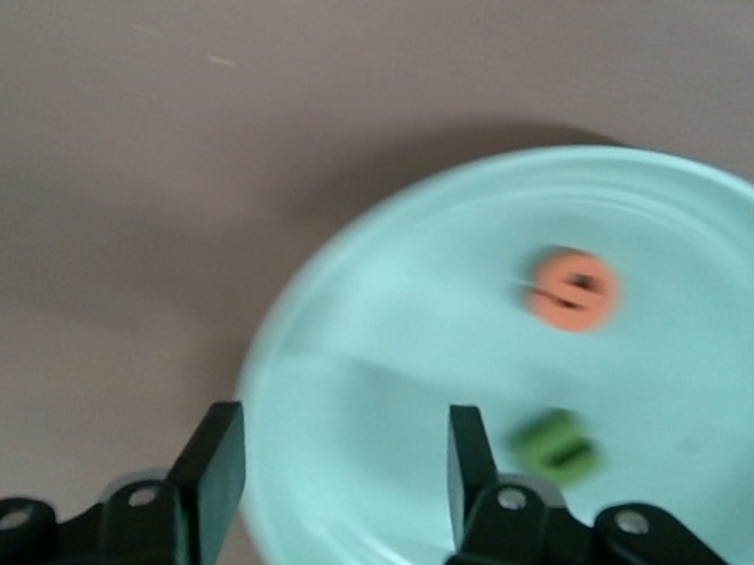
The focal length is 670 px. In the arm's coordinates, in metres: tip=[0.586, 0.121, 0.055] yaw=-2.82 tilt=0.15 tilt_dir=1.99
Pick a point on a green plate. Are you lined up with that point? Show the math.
Green plate: at (732, 301)
Where the gripper would land: (354, 345)
Offset right in the picture ≈ 0.121 m
Offset up in the picture ≈ 0.012 m
Picture right, in the arm's axes = (cos(yaw), sin(yaw)) = (cos(-2.82), sin(-2.82)) = (-0.949, -0.316)
Picture up, in the arm's axes = (-sin(yaw), cos(yaw)) = (0.316, -0.949)
Move = offset right * picture right + offset up * picture up = 0.121 * (-0.949, -0.316) + 0.012 * (0.316, -0.949) = (-0.111, -0.050) m
Target = tip + move = (0.586, 0.121) + (-0.111, -0.050) = (0.475, 0.071) m
Length of the move = sqrt((-0.111)^2 + (-0.050)^2) = 0.122 m
Lined up (within 0.02 m)? 0.122 >= 0.02, so no
